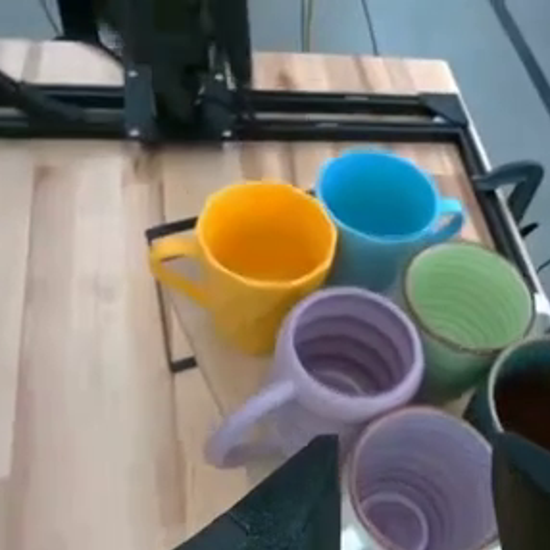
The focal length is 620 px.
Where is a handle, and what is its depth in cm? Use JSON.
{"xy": [277, 395], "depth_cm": 34.2}
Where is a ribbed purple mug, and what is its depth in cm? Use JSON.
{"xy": [350, 362], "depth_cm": 40.2}
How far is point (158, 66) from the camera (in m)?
0.675
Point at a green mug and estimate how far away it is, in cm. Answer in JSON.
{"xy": [466, 295], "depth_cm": 41.0}
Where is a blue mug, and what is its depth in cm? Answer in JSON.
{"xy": [379, 199], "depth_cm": 47.9}
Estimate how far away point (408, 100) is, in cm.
86.7
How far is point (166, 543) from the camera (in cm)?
52.2
